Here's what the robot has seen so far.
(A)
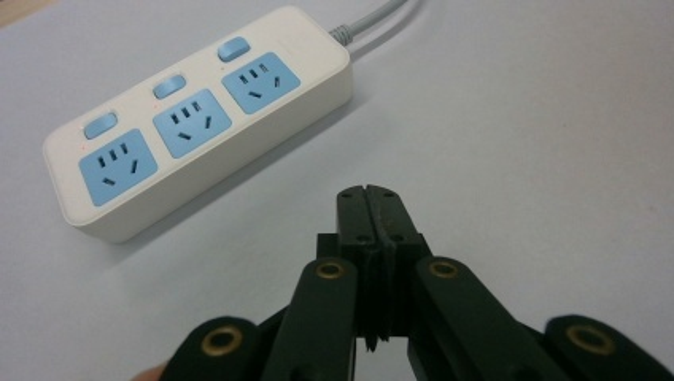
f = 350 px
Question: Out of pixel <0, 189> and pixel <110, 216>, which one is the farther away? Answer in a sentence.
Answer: I think pixel <0, 189>.

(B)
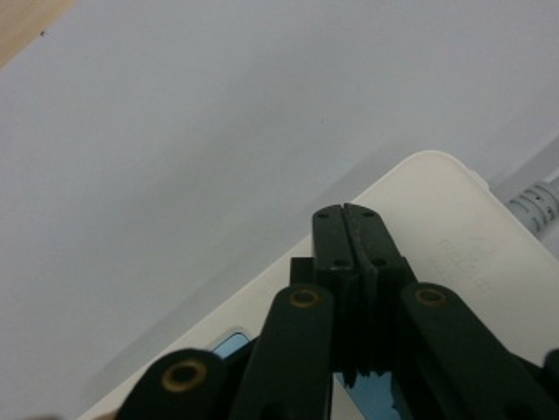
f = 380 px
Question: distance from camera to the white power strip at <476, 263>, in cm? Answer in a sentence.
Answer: I'd say 10.1cm.

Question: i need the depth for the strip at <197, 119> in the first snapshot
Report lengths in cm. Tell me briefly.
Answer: 18.0cm.

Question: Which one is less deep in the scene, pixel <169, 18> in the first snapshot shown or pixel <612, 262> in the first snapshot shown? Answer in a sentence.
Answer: It looks like pixel <612, 262> in the first snapshot shown is nearer.

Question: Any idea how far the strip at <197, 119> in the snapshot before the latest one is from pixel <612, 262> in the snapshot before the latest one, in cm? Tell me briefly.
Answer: Straight line: 21.2cm.

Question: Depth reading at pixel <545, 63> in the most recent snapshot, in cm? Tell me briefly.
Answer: 13.6cm or so.

